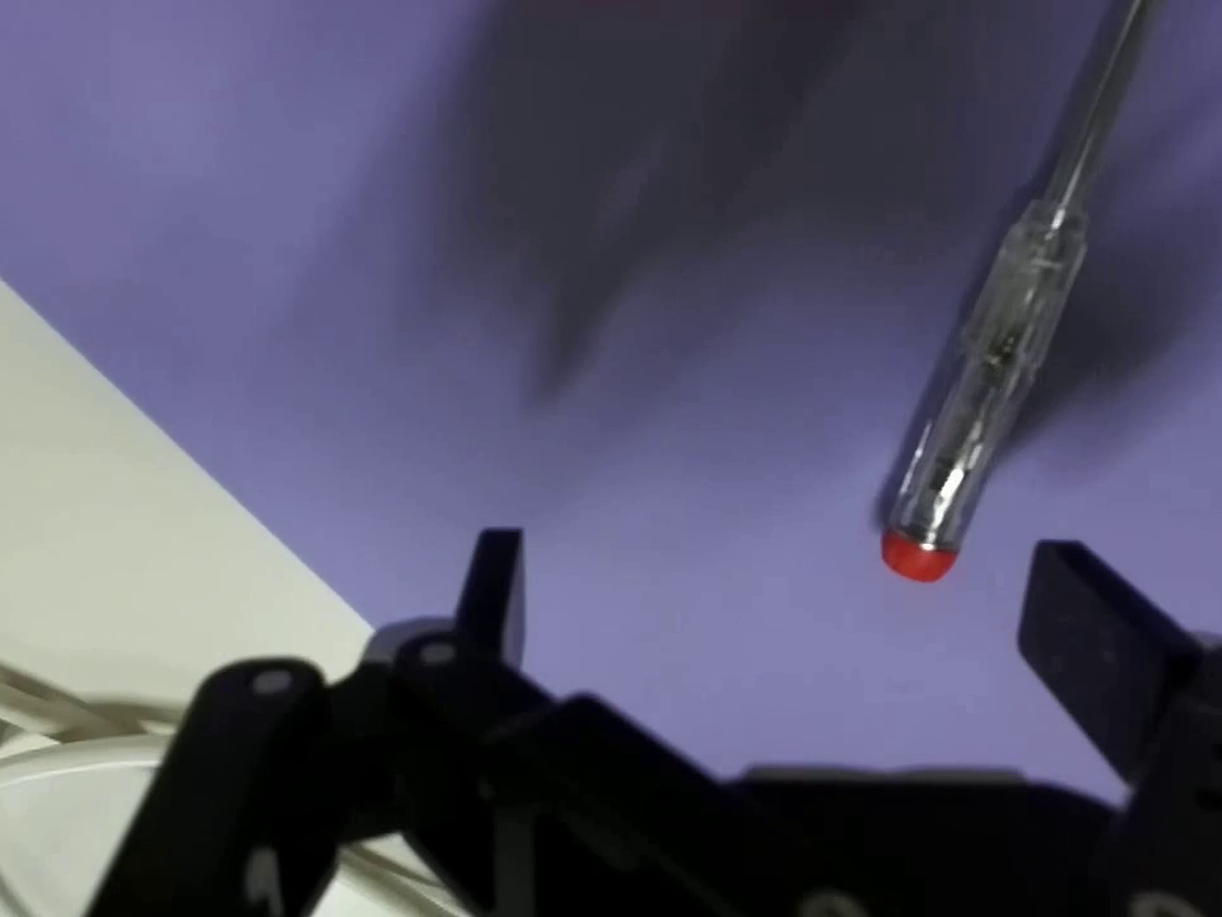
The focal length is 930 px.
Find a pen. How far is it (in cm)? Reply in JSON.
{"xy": [988, 377], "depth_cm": 18.3}
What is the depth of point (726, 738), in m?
0.236
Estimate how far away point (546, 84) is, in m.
0.179
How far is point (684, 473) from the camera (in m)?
0.208
